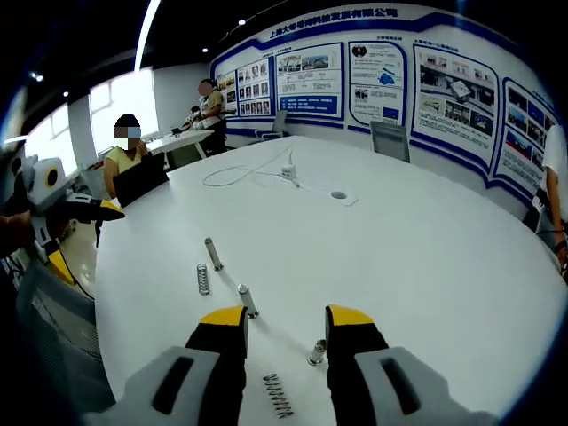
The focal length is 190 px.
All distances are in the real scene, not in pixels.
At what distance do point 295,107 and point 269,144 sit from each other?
1.864 m

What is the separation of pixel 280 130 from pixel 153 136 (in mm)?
3037

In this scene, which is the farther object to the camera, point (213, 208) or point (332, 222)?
point (213, 208)

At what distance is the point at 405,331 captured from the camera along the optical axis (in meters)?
0.170

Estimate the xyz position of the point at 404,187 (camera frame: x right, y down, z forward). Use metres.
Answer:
(0.375, -0.102, 0.511)

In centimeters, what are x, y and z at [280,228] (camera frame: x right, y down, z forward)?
(-1.3, 1.8, 35.8)

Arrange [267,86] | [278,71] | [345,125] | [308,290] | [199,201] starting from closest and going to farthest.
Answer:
[308,290] < [199,201] < [345,125] < [278,71] < [267,86]

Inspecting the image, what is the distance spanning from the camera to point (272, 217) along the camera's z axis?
1.273 feet

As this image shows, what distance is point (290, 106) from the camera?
2.454 meters

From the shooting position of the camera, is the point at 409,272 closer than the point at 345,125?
Yes

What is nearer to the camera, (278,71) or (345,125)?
(345,125)

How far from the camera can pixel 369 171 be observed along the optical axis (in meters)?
0.617

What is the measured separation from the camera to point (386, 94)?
4.751ft

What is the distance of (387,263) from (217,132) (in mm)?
2547

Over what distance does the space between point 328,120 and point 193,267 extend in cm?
241.9

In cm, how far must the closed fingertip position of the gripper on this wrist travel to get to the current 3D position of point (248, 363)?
11.2

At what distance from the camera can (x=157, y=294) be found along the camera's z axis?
22.3 cm

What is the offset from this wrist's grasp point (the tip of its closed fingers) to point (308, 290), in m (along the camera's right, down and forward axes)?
(0.024, 0.036, 0.116)

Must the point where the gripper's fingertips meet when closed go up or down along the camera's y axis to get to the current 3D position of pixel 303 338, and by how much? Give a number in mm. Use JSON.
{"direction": "down", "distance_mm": 76}

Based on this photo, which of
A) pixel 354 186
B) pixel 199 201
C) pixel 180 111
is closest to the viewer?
pixel 199 201

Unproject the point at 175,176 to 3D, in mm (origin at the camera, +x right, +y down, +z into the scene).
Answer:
(-468, -180, 663)

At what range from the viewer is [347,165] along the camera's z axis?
2.197 ft

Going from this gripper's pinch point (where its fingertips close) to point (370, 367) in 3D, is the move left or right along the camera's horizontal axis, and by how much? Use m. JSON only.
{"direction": "right", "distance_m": 0.026}

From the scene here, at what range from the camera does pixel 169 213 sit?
0.420m

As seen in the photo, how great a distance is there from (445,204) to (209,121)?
8.654ft

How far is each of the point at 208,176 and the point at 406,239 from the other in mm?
635

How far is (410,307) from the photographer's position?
19.7 cm
